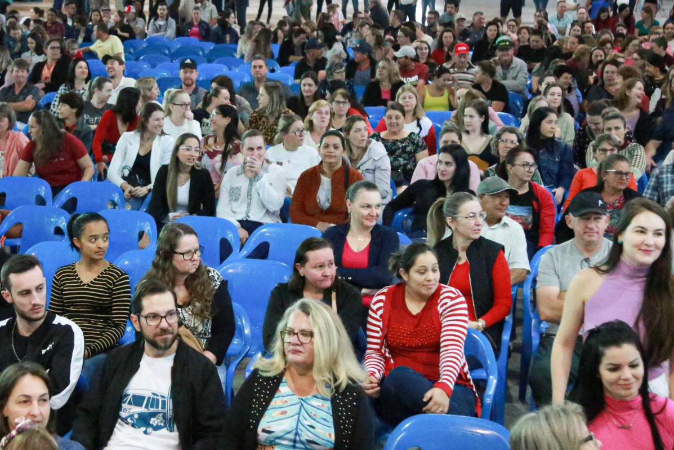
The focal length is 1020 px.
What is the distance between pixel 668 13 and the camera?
27499mm

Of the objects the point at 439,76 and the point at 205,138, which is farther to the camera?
the point at 439,76

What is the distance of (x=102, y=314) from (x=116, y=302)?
8 centimetres

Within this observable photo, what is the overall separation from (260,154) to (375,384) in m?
2.65

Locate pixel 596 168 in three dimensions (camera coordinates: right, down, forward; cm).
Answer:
(156, -34, 628)

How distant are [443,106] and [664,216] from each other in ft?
19.1

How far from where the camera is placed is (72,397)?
3952 mm

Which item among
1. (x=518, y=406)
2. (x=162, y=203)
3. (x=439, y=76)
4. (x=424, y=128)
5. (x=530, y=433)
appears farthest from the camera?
(x=439, y=76)

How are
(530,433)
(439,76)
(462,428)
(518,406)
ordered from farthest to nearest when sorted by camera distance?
(439,76) → (518,406) → (462,428) → (530,433)

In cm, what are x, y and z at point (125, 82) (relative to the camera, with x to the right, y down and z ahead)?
(-202, -136, 975)

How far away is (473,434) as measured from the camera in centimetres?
333

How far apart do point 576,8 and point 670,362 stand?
14415 mm

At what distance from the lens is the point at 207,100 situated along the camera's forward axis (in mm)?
8640

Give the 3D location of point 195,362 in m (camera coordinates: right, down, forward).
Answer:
(-0.51, 0.50, 3.66)

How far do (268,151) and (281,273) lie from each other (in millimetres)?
1954

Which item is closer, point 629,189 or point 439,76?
point 629,189

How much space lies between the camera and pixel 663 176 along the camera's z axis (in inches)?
251

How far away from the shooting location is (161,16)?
15536 millimetres

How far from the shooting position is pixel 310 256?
428 cm

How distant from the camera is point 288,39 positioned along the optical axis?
12909 mm

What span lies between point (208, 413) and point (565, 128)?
16.0 ft

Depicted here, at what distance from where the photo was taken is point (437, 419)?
3372 mm

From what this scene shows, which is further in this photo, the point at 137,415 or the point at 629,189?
the point at 629,189
